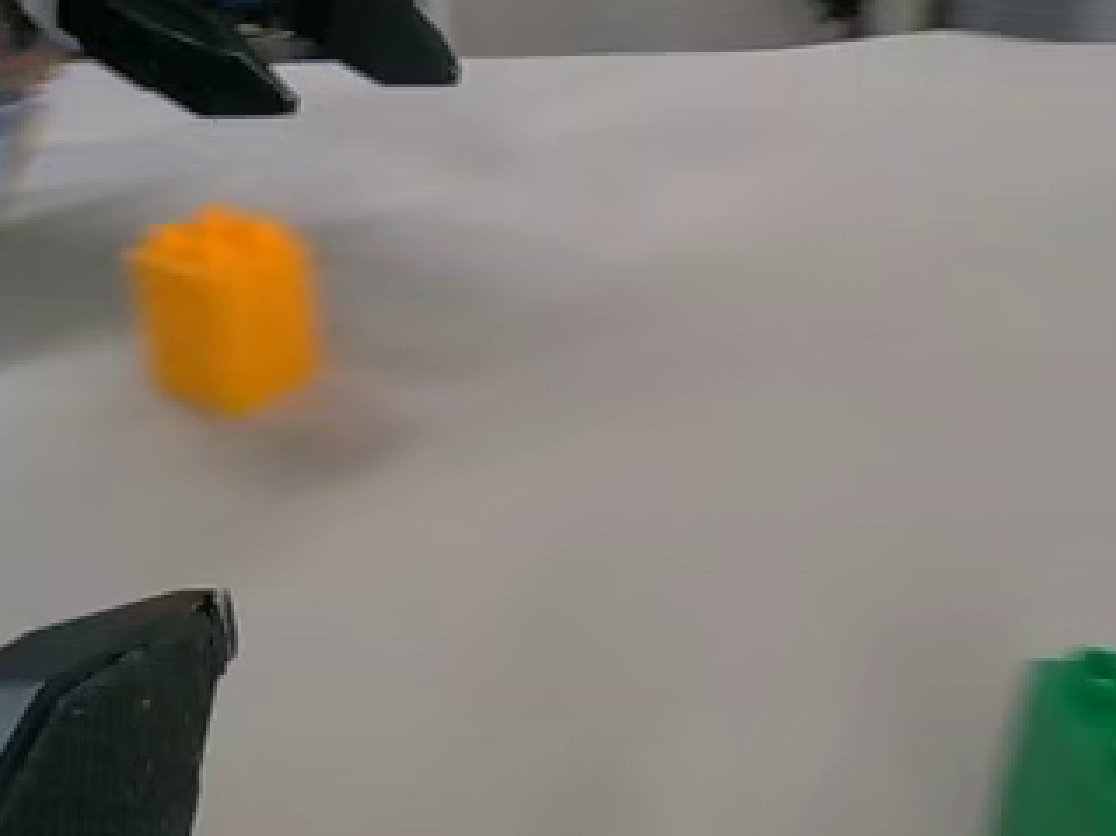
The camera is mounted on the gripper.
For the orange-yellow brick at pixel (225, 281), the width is 0.043 m.
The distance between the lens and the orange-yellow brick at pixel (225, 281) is 0.326 m.
